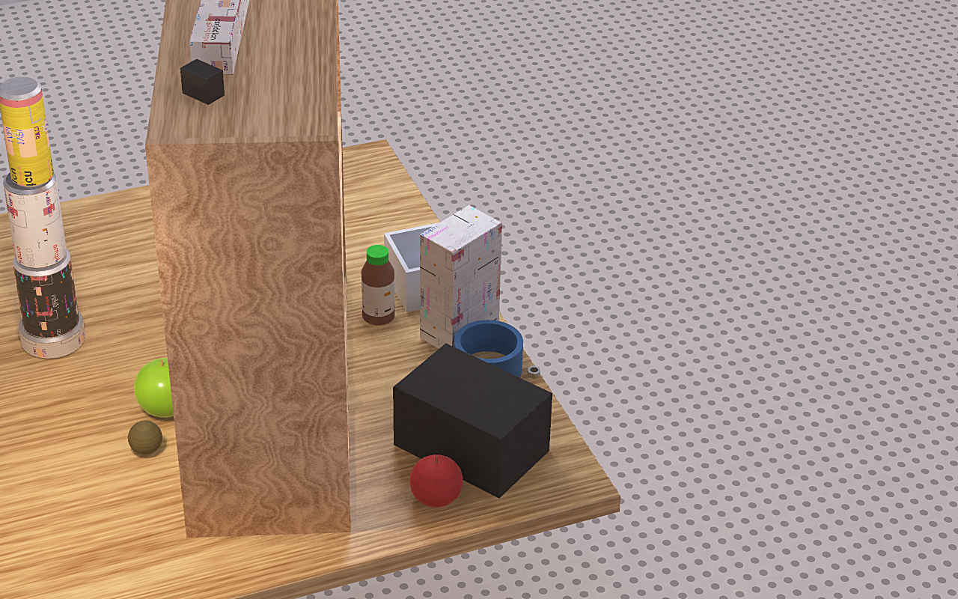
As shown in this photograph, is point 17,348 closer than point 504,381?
No

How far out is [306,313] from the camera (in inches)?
80.26

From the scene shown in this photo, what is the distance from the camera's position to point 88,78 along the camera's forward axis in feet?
15.092

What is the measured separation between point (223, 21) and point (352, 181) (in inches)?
33.11

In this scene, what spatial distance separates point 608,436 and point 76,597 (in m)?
1.589

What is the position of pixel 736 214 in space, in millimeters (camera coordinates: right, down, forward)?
(578, -190, 4178)

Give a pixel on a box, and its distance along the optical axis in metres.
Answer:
[459, 274], 2.440 metres

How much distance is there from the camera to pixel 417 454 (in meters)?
2.348

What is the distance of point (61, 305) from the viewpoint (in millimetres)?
2447

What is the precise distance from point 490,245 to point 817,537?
46.58 inches

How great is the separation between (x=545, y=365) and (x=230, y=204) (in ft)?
6.072

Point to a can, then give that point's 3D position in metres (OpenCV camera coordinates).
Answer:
(47, 299), at (-0.562, 0.000, 2.430)

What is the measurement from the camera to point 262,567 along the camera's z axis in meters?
2.192

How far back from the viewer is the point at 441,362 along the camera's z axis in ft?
7.708

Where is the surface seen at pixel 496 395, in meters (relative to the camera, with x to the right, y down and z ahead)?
(0.022, 0.119, 2.300)

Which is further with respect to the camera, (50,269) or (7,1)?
(7,1)

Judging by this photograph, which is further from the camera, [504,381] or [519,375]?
[519,375]

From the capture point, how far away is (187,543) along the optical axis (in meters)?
2.223

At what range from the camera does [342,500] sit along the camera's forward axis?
2.210 m
